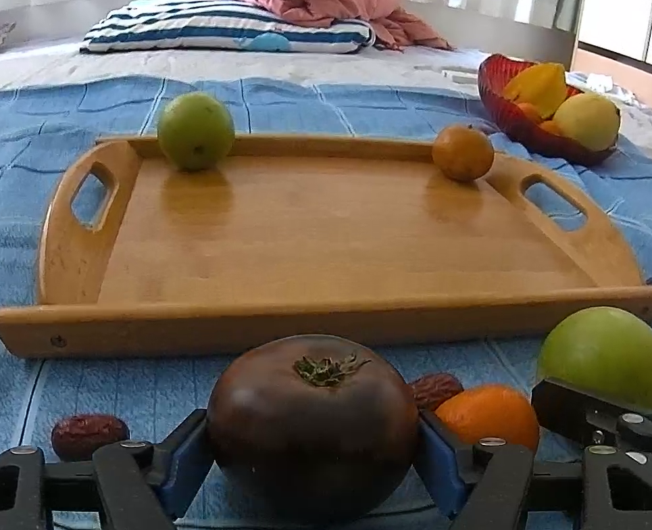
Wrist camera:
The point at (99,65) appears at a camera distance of 90.3 cm.
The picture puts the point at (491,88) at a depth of 61.0 cm.
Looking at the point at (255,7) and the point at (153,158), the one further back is the point at (255,7).
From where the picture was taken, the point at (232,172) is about 38.5 cm away.
